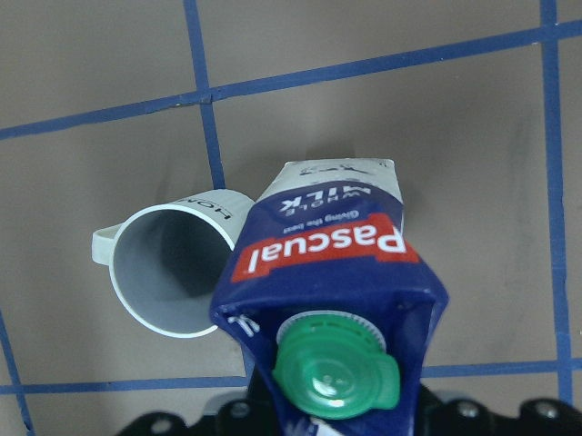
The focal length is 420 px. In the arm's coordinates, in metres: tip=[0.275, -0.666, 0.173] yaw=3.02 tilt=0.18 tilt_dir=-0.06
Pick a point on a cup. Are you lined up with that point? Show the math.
Cup: pixel (166, 254)
Where the gripper would land: (323, 370)
Error right in the picture ≈ -0.129 m
Error up in the picture ≈ 0.015 m
Picture right, in the arm's axes = (cos(yaw), sin(yaw)) = (cos(3.02), sin(3.02)) = (-0.993, 0.121)
Picture up, in the arm's axes = (-sin(yaw), cos(yaw)) = (-0.121, -0.993)
Move = error right × picture right + error up × picture up = -0.129 × (-0.993, 0.121) + 0.015 × (-0.121, -0.993) = (0.126, -0.031) m
Target = tip + move = (0.275, -0.666) + (0.126, -0.031) = (0.401, -0.697) m
Length of the move = √(0.126² + (-0.031)²) = 0.130 m
Lined up (within 0.02 m)? 0.130 ≥ 0.02, so no
